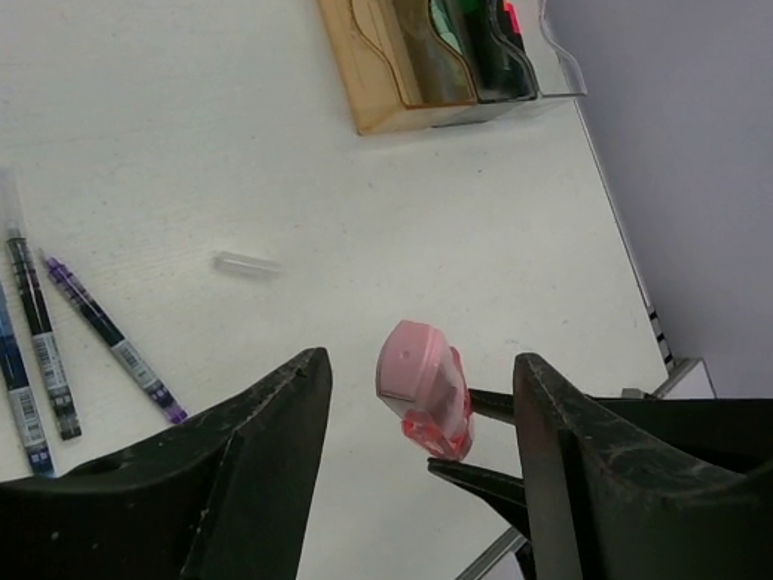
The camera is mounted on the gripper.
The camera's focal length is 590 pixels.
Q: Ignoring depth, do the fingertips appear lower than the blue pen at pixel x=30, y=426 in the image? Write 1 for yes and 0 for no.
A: 0.
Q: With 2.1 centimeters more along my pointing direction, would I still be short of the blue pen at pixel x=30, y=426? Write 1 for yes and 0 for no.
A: 1
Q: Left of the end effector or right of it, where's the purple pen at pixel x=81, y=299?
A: Left, no doubt.
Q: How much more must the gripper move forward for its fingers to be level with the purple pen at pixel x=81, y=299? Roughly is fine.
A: Approximately 12 centimeters.
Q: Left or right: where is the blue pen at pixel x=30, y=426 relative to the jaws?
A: Going by the photo, left.
